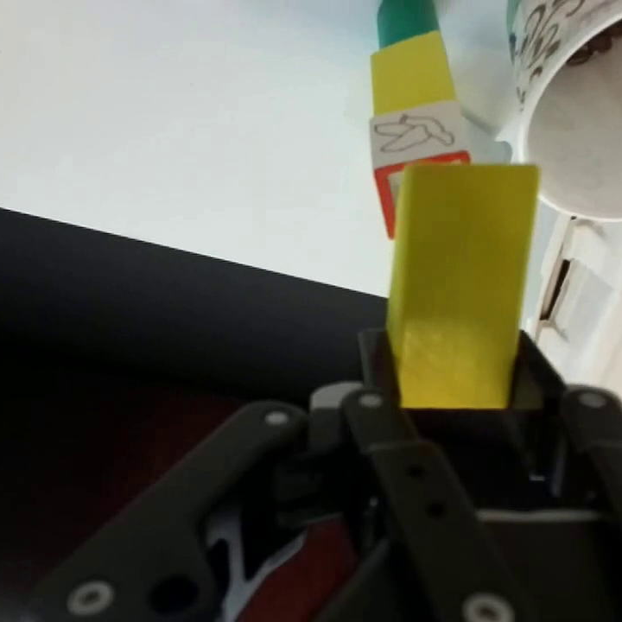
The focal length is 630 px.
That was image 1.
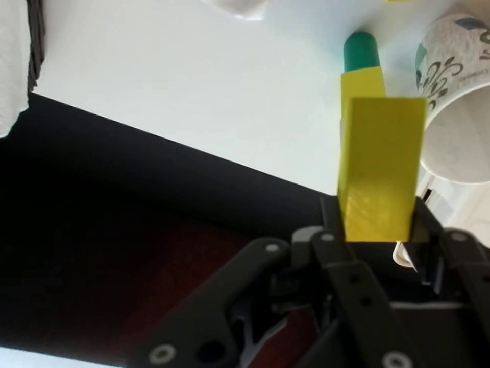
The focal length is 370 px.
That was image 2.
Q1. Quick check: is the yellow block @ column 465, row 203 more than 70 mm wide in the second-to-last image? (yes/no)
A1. no

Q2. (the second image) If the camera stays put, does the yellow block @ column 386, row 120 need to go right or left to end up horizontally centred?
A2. left

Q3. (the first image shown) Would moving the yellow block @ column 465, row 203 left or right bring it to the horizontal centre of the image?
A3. left

